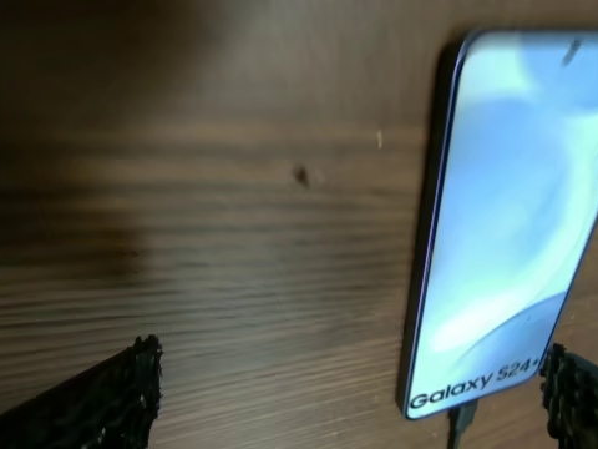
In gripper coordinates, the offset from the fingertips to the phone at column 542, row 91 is 5.4 centimeters to the right, 5.6 centimeters up and 5.1 centimeters forward.
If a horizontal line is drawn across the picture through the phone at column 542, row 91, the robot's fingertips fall below it.
